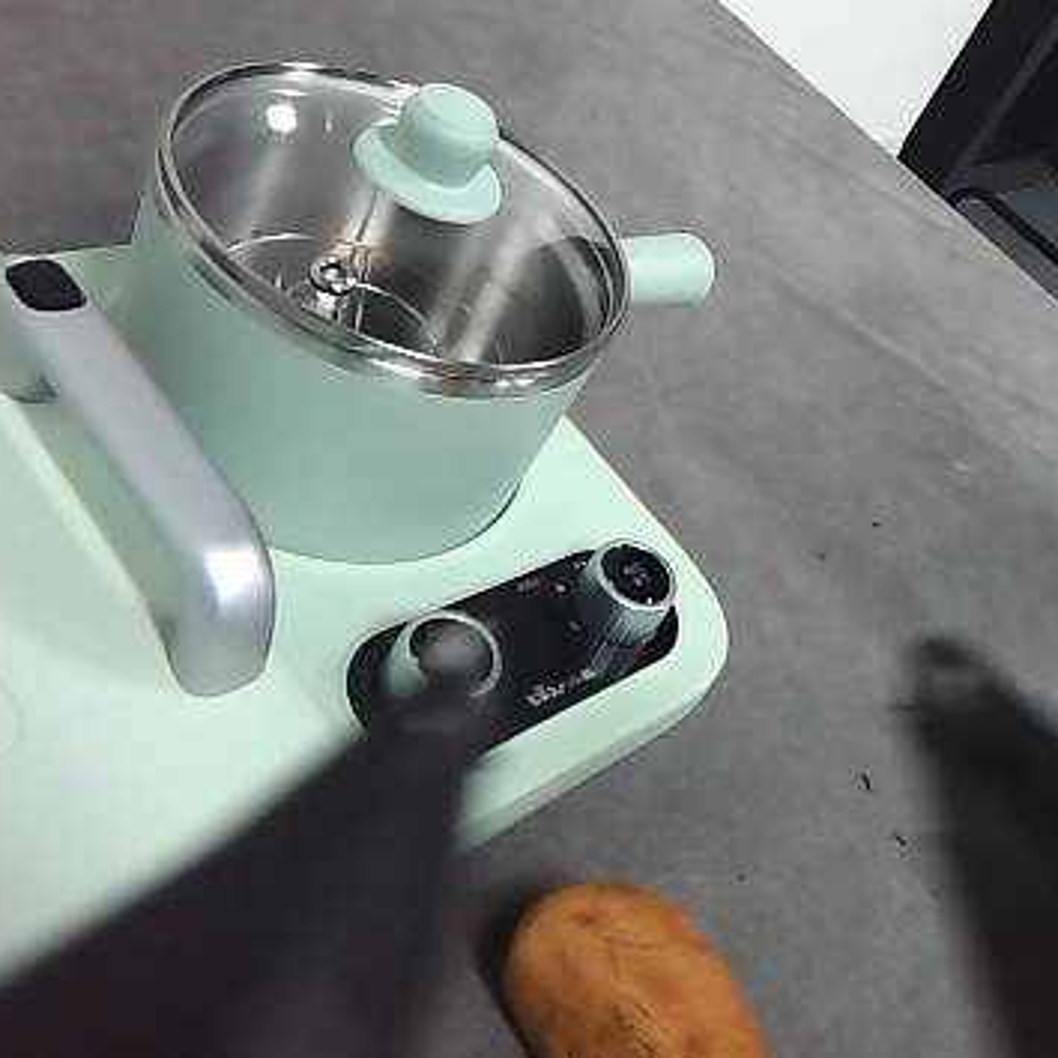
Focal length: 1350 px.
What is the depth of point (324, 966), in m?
0.083
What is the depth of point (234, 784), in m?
0.335
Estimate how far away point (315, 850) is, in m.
0.086
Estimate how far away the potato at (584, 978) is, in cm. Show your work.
Physical size ≈ 7.0 cm
Endpoints: (500, 978), (733, 978)
Size in pixels = 733 - 500 = 233 px
Depth = focal length × physical size / size in pixels = 1350 × 7.0 / 233 = 40.6 cm
